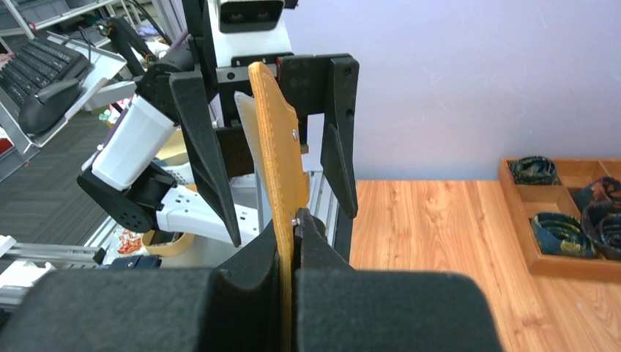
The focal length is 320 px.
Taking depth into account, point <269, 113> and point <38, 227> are 2.759 metres apart.
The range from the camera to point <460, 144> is 0.692 metres.
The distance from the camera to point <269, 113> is 0.106 metres.
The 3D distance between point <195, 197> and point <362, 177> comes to 0.443 metres.
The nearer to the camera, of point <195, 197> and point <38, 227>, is point <195, 197>.
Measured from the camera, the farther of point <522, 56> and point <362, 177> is point <362, 177>.
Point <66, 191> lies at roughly 2.422 metres from the camera.
